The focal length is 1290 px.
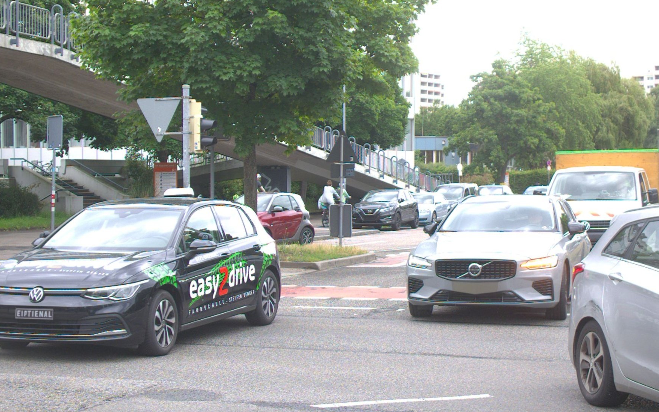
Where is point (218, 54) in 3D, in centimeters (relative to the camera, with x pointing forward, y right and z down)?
(2370, -203, -276)

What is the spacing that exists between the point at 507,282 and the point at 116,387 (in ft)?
18.6

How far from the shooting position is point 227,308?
12971mm

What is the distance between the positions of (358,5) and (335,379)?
1668cm

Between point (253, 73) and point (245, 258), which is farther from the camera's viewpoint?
point (253, 73)

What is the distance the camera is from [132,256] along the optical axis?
12317 millimetres

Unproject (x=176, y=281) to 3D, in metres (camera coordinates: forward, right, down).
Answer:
(11.97, -1.42, 0.69)

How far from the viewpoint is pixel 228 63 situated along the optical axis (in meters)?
23.8

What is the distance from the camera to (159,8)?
27.8 meters

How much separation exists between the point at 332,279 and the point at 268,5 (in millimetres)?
5194

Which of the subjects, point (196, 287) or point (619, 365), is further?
point (196, 287)

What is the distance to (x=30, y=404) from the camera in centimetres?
920

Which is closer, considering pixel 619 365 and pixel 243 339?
pixel 619 365

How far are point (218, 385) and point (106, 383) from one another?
91cm

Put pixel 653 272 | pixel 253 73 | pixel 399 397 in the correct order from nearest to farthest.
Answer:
1. pixel 653 272
2. pixel 399 397
3. pixel 253 73

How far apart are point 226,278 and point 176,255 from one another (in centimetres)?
85

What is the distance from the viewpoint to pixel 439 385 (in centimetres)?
1034

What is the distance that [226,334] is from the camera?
13962 mm

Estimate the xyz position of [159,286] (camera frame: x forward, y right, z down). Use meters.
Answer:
(11.86, -1.57, 0.74)

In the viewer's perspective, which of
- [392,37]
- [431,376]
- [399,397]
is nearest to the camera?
[399,397]

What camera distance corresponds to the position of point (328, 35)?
24003mm

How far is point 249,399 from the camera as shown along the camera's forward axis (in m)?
9.58

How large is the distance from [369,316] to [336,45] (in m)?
9.62
